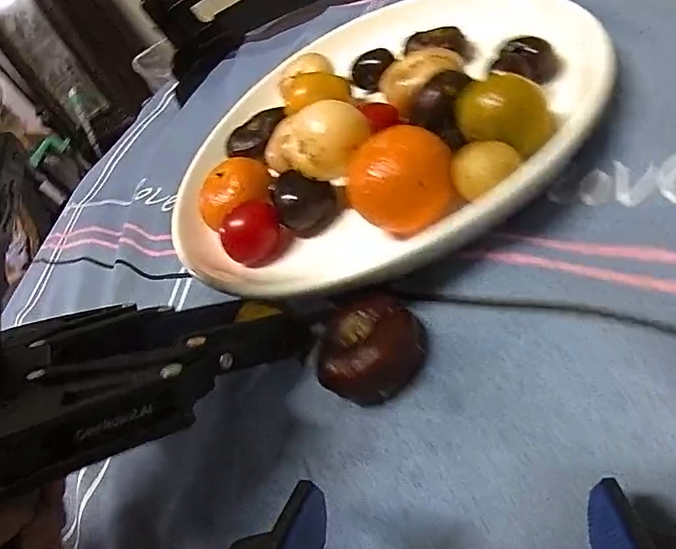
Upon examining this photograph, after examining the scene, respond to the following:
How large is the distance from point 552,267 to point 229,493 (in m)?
0.16

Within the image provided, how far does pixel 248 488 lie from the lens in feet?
0.64

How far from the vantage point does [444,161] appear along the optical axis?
196 mm

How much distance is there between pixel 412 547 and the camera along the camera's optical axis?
14.0 centimetres

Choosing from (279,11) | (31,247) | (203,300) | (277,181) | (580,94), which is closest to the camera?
(580,94)

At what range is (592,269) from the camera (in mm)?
160

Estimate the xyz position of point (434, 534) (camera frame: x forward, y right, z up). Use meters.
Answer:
(0.139, 0.027, -0.079)

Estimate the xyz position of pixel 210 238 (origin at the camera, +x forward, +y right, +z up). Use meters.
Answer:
(0.283, -0.073, 0.021)

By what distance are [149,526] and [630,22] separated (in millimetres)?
369

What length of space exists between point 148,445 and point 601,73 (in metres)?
0.28

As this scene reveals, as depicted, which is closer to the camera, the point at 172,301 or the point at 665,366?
the point at 665,366

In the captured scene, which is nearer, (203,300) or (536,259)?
(536,259)

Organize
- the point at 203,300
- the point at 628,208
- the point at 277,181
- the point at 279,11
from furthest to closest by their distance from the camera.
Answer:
the point at 279,11 → the point at 203,300 → the point at 277,181 → the point at 628,208

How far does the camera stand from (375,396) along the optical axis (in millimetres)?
175

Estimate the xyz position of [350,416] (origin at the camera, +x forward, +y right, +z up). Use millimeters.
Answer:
(187, 4, -53)

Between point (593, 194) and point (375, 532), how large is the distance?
153mm

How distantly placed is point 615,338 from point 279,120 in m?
0.25

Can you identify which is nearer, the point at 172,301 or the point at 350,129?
the point at 350,129

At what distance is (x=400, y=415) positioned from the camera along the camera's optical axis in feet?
0.57

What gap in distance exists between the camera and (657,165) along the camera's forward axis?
172 millimetres

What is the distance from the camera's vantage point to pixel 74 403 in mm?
134

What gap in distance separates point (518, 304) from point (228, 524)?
5.68 inches

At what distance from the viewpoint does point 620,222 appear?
0.17 m
